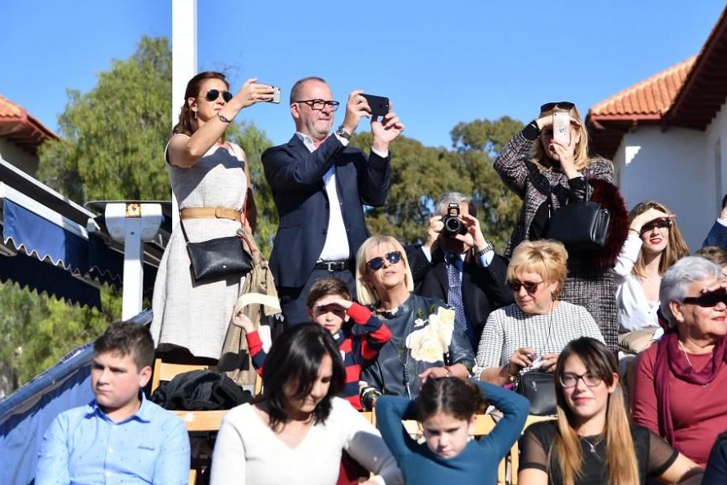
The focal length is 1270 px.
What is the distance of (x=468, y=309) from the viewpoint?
6939 mm

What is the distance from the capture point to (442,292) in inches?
274

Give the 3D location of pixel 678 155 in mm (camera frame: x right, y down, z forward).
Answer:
(7728, -2143, 30989)

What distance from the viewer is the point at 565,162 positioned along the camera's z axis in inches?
269

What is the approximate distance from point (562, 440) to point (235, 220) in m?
2.51

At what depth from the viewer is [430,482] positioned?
4507mm

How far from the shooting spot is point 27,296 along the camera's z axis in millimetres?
28951

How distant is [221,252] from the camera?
644 centimetres

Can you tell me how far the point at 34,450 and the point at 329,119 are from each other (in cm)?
271

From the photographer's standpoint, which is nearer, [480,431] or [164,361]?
[480,431]

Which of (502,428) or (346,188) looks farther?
(346,188)

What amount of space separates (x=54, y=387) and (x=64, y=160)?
21.1 m

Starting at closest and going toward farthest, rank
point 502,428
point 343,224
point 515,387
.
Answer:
1. point 502,428
2. point 515,387
3. point 343,224

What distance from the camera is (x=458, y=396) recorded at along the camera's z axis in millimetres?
4462

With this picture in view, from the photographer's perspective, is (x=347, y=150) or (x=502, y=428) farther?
(x=347, y=150)

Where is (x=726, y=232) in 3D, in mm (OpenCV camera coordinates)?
(2163, -61, 7515)

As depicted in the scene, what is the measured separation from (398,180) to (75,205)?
2724 centimetres

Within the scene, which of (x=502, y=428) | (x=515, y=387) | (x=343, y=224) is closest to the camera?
(x=502, y=428)

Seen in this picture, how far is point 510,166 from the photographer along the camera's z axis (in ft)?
23.4

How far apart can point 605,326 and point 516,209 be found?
3135 cm

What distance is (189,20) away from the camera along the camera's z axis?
8388 mm

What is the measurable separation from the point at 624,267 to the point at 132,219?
11.5ft

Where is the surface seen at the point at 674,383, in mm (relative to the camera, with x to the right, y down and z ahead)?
(1308, 590, 5301)
